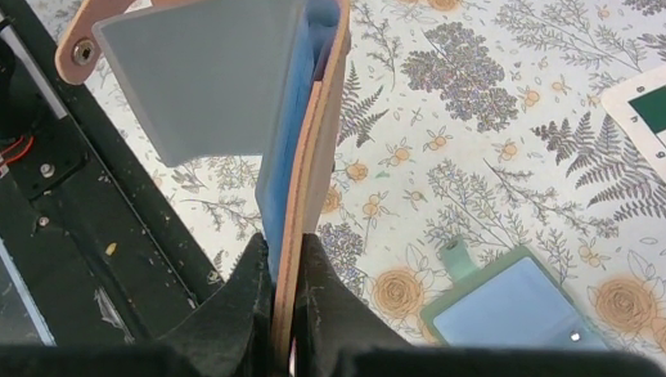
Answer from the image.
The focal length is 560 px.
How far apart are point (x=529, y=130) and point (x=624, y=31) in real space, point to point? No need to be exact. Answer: 6 in.
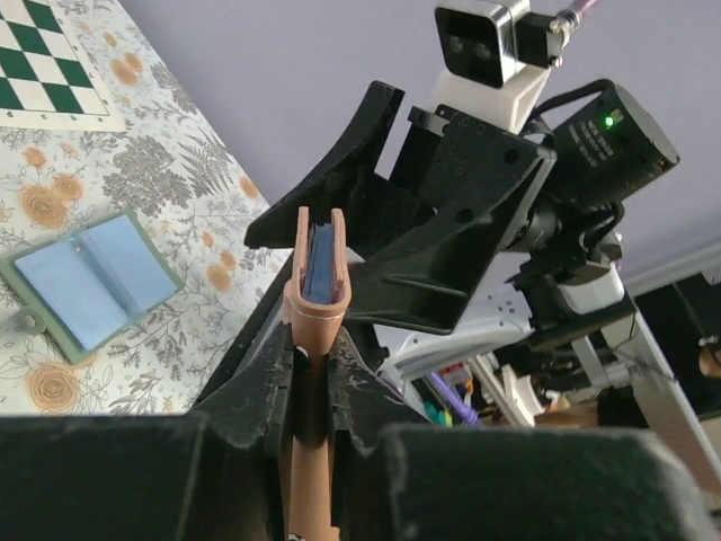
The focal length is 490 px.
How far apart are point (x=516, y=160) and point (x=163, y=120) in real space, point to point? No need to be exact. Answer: 22 in.
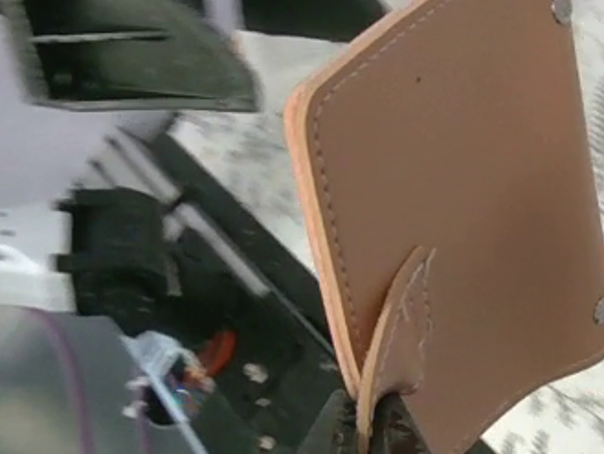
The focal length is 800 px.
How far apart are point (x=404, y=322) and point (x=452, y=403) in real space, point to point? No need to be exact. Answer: 1 in.
